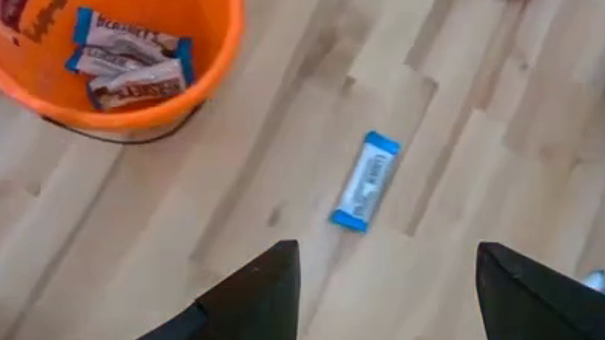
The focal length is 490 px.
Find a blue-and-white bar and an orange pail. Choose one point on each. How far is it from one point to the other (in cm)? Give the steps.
Blue-and-white bar: pixel (364, 181), depth ≈ 45.8 cm
Orange pail: pixel (94, 6), depth ≈ 39.8 cm
Gap across the image ≈ 26.7 cm
Depth gap = 45.8 − 39.8 = 6.0 cm
Straight-line distance = √(gap across the image² + depth gap²) = √(26.7² + 6.0²) = 27.4 cm
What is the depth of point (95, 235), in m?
0.405
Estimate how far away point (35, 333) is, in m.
0.384
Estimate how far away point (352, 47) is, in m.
0.484
